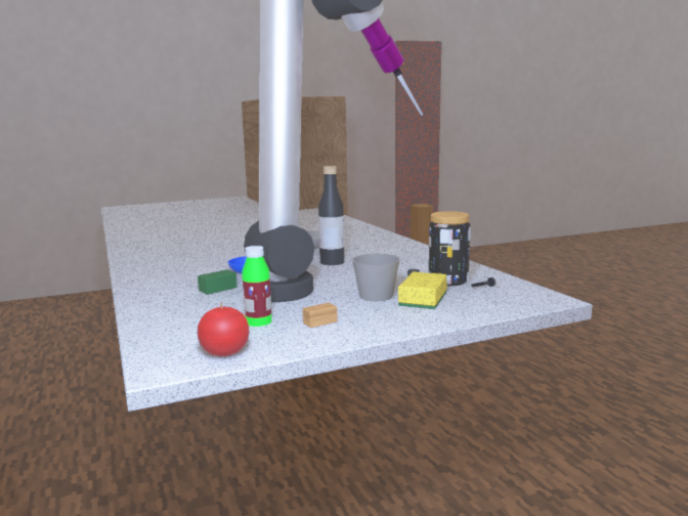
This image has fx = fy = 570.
[INFO] sensor-to-point at (285, 231) distance: 3.5 ft
[INFO] sensor-to-point at (512, 436) distance: 6.0 ft
[INFO] spatial distance the bottle at (331, 220) to the point at (146, 416): 3.7 ft
[INFO] nearest to cam (the cup at (376, 276)|the bottle at (331, 220)): The cup
[INFO] straight-line distance the block at (217, 282) to the point at (285, 231): 0.6 ft
